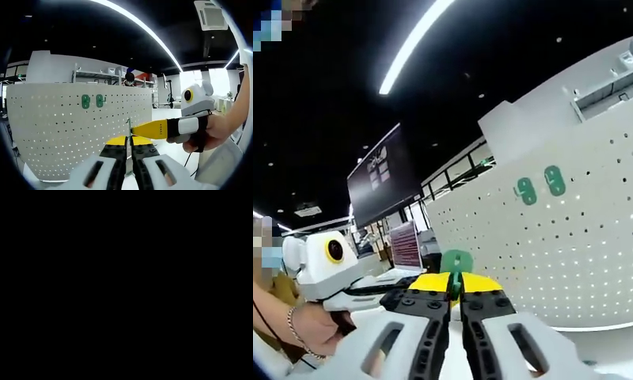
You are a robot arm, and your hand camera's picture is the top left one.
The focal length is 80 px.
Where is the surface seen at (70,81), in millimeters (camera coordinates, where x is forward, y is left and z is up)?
(2139, 1777, 477)

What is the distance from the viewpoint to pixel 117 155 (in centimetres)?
6.4

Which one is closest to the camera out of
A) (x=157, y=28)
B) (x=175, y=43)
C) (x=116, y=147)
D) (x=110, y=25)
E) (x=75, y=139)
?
(x=116, y=147)

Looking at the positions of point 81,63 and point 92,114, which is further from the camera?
point 81,63

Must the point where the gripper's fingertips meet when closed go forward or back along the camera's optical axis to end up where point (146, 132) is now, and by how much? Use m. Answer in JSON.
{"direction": "back", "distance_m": 0.023}

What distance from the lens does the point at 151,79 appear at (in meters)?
4.67

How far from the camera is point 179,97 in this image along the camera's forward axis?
3353 mm

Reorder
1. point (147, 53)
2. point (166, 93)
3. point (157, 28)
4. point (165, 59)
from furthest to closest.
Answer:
1. point (166, 93)
2. point (165, 59)
3. point (147, 53)
4. point (157, 28)

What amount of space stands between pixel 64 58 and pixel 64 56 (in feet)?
0.26

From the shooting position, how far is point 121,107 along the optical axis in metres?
0.34

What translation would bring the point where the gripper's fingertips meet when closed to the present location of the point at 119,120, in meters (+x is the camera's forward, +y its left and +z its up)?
(0.205, 0.031, -0.045)

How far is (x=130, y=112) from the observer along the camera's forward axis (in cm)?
37.6

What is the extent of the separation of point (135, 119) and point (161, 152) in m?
0.26

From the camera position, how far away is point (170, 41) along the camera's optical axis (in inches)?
87.95

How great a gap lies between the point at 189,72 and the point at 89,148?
620.8 centimetres

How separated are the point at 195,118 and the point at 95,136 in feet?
0.94

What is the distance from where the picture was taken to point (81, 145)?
8.29 inches

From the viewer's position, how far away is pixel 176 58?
323.4cm

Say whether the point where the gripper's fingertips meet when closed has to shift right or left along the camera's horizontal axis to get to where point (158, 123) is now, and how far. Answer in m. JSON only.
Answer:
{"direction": "right", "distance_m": 0.043}

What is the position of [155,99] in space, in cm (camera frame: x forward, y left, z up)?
(451.6, -154.5, -16.2)

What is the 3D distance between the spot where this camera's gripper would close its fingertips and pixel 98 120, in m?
0.17

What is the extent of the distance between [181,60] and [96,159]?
191.10 inches

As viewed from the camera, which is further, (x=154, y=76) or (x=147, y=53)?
(x=154, y=76)

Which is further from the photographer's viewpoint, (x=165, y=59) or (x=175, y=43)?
(x=165, y=59)

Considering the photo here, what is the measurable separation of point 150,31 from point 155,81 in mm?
3330

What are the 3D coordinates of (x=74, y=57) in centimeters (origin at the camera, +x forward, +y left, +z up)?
(217.4, 178.8, 132.8)

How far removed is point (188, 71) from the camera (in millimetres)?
4345
